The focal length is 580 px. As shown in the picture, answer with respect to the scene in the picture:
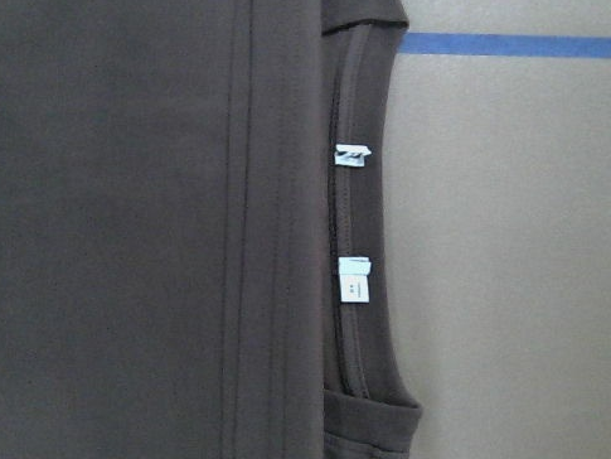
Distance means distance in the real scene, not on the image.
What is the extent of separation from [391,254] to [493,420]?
0.08 meters

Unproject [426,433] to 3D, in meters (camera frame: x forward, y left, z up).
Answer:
(0.239, -0.050, -0.084)

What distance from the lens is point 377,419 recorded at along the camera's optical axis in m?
0.24

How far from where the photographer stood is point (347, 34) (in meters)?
0.26

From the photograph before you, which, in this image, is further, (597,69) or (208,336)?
(597,69)

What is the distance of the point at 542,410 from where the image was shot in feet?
0.80

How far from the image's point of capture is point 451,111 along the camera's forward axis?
10.32 inches

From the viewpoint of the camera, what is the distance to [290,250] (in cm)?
24.7

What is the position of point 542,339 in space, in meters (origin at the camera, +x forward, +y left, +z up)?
(0.247, -0.100, -0.047)

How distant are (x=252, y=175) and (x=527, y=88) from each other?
128 millimetres

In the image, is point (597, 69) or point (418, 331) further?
point (597, 69)

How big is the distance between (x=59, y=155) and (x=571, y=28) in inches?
9.24

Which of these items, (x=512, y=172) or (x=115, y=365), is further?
(x=512, y=172)

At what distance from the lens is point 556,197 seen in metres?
0.26

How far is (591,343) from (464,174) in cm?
8.9

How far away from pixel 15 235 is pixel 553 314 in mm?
231

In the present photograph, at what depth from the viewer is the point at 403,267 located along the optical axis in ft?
0.82

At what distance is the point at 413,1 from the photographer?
27.0 cm

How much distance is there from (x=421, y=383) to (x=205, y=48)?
0.17 m

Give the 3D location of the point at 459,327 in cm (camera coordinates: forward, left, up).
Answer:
(24.6, -6.5, -4.1)

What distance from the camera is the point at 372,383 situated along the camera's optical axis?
9.48 inches
